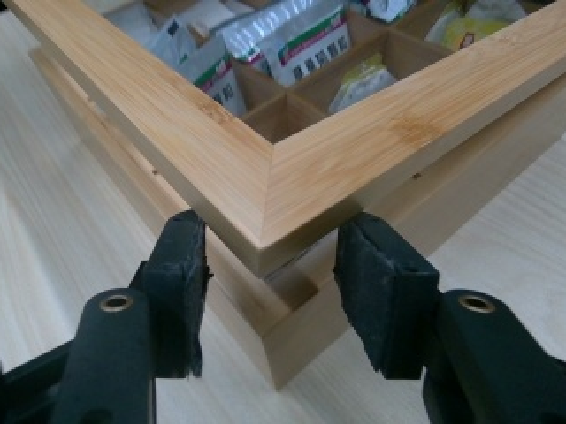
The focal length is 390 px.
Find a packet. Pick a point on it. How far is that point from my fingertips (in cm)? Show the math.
Where the fingertips would meet: pixel (268, 234), depth ≈ 11.2 cm
Packet: pixel (206, 68), depth ≈ 18.9 cm
Ahead = object depth - fingertip depth = 18.9 - 11.2 = 7.7 cm
Right of the fingertips ≈ -2.5 cm
Down from the fingertips ≈ -7.7 cm
Straight-line distance = sqrt(ahead^2 + right^2 + down^2) = sqrt(7.7^2 + (-2.5)^2 + (-7.7)^2) = 11.2 cm
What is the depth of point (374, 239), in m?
0.078
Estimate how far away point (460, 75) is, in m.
0.111
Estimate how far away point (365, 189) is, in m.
0.083
